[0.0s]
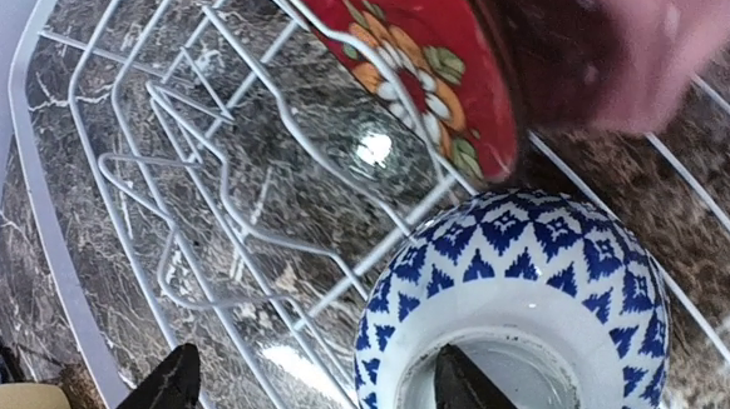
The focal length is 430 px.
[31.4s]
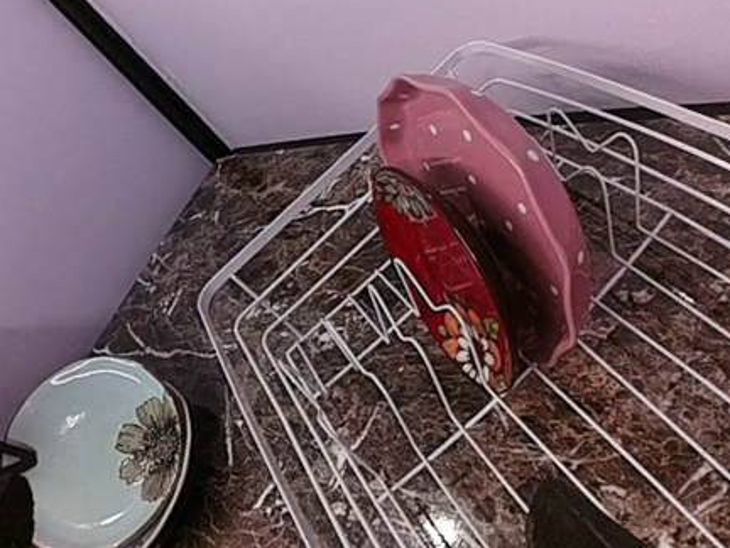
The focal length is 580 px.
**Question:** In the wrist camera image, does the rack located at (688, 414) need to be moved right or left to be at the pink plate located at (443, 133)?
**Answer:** left

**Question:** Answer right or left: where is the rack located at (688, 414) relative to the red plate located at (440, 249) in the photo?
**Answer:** right

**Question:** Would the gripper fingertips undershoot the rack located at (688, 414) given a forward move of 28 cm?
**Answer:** nope

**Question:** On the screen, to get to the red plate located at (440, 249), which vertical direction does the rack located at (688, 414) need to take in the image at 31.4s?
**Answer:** up

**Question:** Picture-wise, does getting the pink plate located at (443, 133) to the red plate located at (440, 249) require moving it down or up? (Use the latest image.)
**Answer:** down

